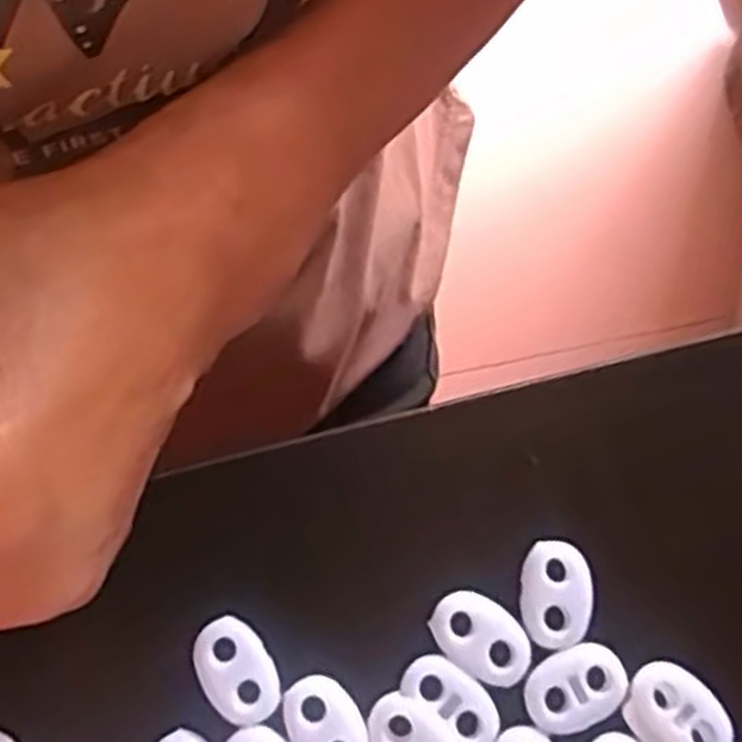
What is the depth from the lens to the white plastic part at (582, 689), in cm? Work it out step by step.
Opposite edges: (524, 689), (628, 689)
Actual size parallel to the image plane ≈ 2.2 cm
Size in the image = 628 - 524 = 104 px
Focal length ≈ 960 px
Distance = focal length × actual size / size in the image = 960 × 2.2 / 104 = 20.3 cm
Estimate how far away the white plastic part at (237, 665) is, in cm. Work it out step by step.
Opposite edges: (208, 623), (264, 722)
Actual size parallel to the image plane ≈ 2.5 cm
Size in the image = √((264 - 208)² + (722 - 623)²) = 114 px
Distance = focal length × actual size / size in the image = 960 × 2.5 / 114 = 21.1 cm
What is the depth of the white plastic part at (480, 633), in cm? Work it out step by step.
Opposite edges: (436, 605), (528, 669)
Actual size parallel to the image plane ≈ 2.4 cm
Size in the image = √((528 - 436)² + (669 - 605)²) = 112 px
Distance = focal length × actual size / size in the image = 960 × 2.4 / 112 = 20.6 cm
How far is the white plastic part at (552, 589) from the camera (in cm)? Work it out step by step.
Opposite edges: (556, 540), (556, 651)
Actual size parallel to the image plane ≈ 2.5 cm
Size in the image = 651 - 540 = 111 px
Distance = focal length × actual size / size in the image = 960 × 2.5 / 111 = 21.6 cm
